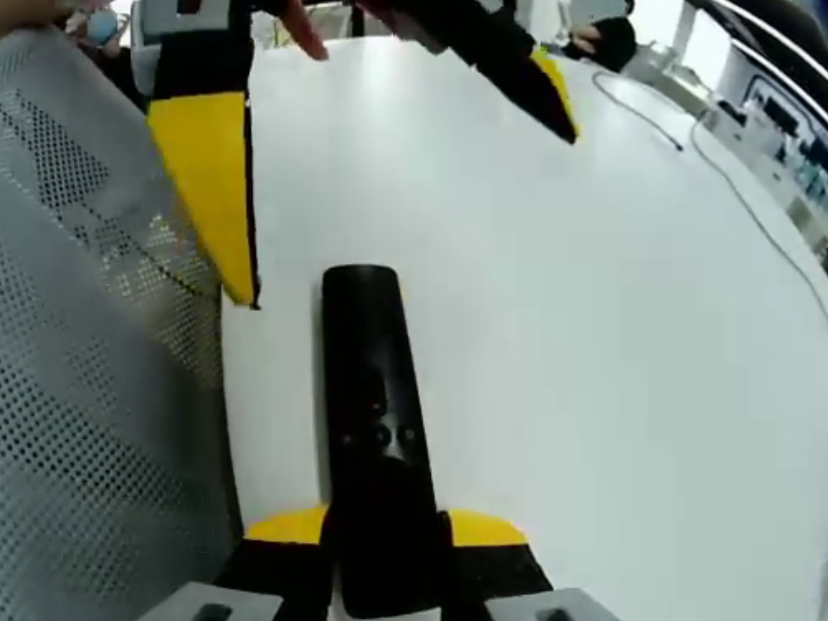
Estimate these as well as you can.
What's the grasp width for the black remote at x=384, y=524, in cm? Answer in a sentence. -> My estimate is 3.6 centimetres.
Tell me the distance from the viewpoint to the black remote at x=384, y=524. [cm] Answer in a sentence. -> I'd say 10.9 centimetres.
